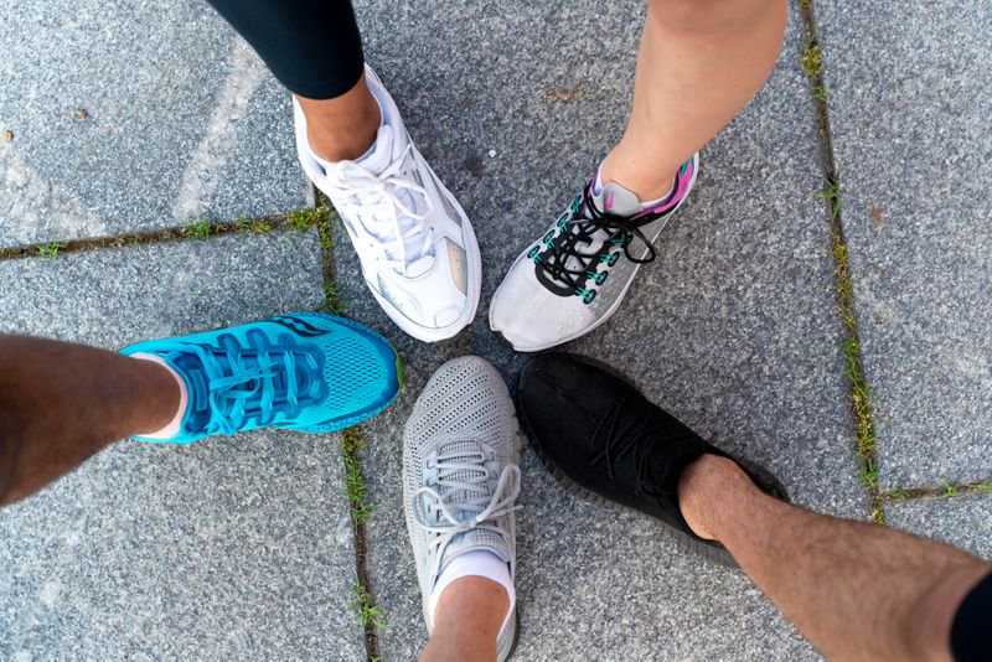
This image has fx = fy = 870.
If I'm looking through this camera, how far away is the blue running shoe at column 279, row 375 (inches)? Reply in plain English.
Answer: The camera is separated from the blue running shoe at column 279, row 375 by 32.3 inches.
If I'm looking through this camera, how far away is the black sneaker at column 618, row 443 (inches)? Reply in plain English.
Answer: The camera is separated from the black sneaker at column 618, row 443 by 33.1 inches.
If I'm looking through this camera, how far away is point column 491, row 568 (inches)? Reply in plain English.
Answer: The camera is separated from point column 491, row 568 by 32.1 inches.
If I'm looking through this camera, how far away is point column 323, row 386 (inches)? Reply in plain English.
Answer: The camera is separated from point column 323, row 386 by 33.0 inches.
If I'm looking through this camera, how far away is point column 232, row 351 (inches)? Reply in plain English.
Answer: The camera is separated from point column 232, row 351 by 31.9 inches.
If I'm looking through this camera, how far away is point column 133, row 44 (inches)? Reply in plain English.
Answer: The camera is separated from point column 133, row 44 by 36.2 inches.
